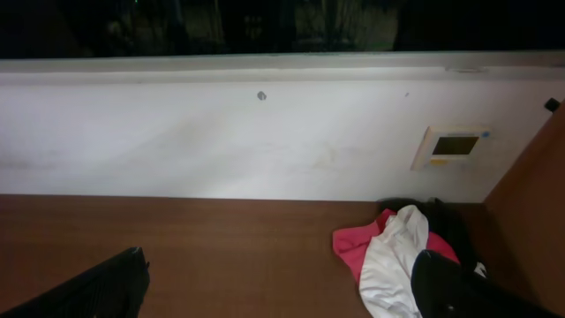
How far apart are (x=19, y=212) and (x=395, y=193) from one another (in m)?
1.030

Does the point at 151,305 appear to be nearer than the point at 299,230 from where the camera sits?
Yes

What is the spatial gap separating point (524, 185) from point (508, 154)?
79mm

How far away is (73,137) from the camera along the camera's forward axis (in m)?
0.663

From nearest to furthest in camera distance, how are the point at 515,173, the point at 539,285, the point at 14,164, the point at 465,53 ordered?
the point at 465,53, the point at 539,285, the point at 515,173, the point at 14,164

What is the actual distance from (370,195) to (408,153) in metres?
0.168

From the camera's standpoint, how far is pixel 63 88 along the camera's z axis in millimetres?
569

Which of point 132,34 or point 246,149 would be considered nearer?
point 132,34

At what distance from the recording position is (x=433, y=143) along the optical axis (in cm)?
61.3

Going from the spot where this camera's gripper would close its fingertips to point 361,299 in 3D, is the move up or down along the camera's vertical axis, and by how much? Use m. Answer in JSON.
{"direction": "down", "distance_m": 0.264}

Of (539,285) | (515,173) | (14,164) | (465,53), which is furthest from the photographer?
(14,164)

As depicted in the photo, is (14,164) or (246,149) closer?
(246,149)

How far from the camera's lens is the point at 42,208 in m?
0.797

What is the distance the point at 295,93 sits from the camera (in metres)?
0.550

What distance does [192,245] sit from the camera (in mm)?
704

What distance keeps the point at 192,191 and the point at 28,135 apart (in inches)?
15.61

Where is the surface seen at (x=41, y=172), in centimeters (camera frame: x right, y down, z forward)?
(-64.1, 4.0, 76.4)

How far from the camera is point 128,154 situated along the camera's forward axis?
69.5 centimetres

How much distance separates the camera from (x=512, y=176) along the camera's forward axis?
0.665m

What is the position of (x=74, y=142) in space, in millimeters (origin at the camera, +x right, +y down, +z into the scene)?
(-488, -36, 675)

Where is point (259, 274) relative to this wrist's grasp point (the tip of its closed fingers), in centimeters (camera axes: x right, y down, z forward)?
(-4.7, 22.9, 55.4)

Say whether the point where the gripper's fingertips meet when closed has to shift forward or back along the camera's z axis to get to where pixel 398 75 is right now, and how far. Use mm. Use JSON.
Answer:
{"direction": "forward", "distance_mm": 424}

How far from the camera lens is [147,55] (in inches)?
22.80

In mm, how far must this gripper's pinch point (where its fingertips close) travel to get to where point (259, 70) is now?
475

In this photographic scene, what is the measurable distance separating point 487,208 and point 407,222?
0.841 feet

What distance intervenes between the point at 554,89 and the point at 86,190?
1.116 m

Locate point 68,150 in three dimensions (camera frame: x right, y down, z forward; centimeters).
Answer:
(-51.9, -1.8, 69.6)
